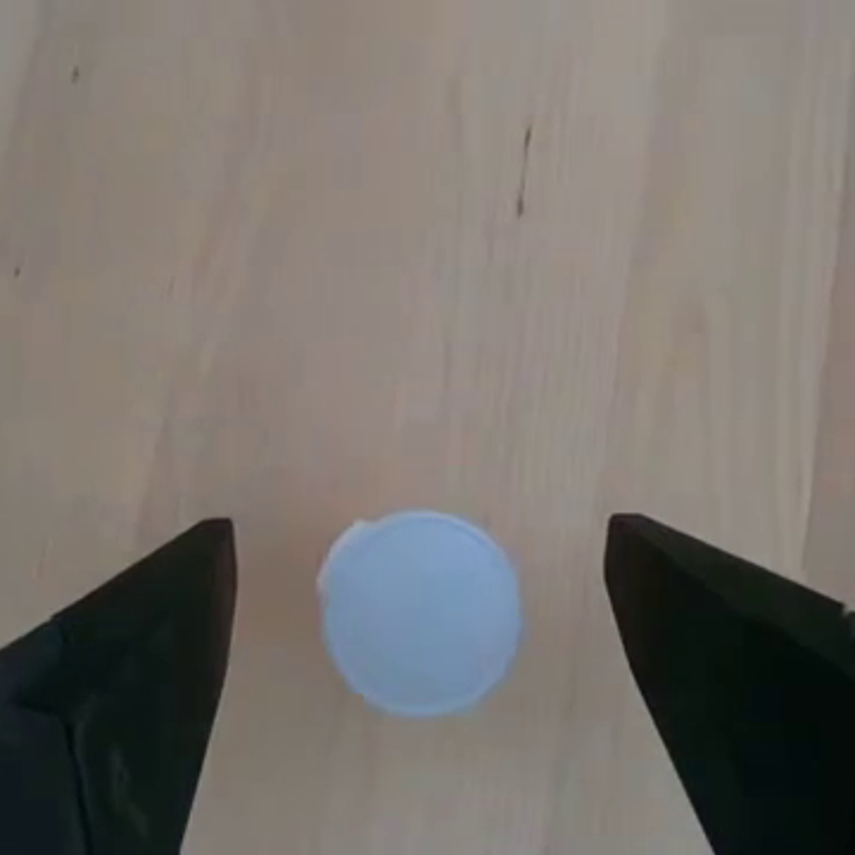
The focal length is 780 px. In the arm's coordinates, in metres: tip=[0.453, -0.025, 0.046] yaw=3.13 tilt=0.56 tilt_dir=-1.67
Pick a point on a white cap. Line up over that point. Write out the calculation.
White cap: at (419, 611)
Going straight down, the gripper lands at: (440, 559)
Error right in the image ≈ -0.004 m
Error up in the image ≈ -0.007 m
Image right, in the arm's axes = (cos(yaw), sin(yaw)) = (cos(3.13), sin(3.13)) = (-1.000, 0.012)
Image up, in the arm's axes = (-sin(yaw), cos(yaw)) = (-0.012, -1.000)
Move = error right · image right + error up · image up = -0.004 · (-1.000, 0.012) + (-0.007) · (-0.012, -1.000) = (0.004, 0.007) m
Goal = tip + move = (0.453, -0.025) + (0.004, 0.007) = (0.457, -0.018) m
Length of the move = √(0.004² + 0.007²) = 0.008 m
Lined up to begin with (within 0.02 m)? 0.008 < 0.02, so yes
